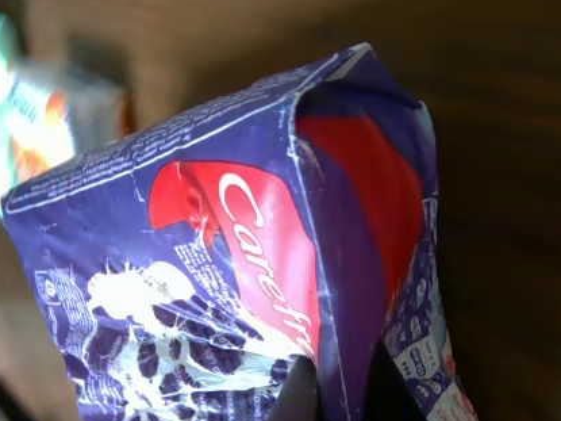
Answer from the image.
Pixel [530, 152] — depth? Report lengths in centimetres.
~8.7 cm
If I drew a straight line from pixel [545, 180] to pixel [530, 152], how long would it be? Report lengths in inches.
~0.3 in
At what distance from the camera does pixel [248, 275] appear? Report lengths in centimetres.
~8.7 cm
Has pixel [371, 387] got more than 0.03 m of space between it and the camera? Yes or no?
yes
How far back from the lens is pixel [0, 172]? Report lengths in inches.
~10.1 in
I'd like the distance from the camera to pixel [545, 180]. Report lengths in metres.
~0.087 m
